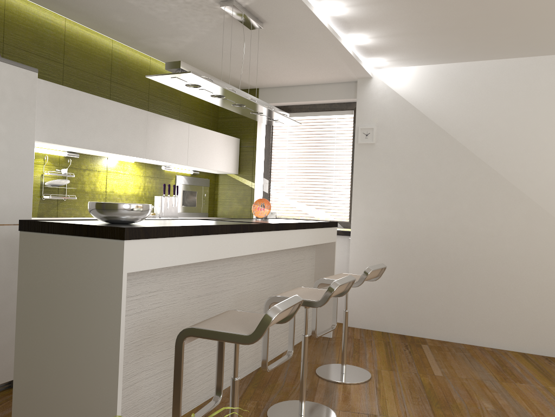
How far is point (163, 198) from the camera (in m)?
4.88
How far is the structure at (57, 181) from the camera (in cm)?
384.3
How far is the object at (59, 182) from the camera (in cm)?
378.4
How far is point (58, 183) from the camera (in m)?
3.76
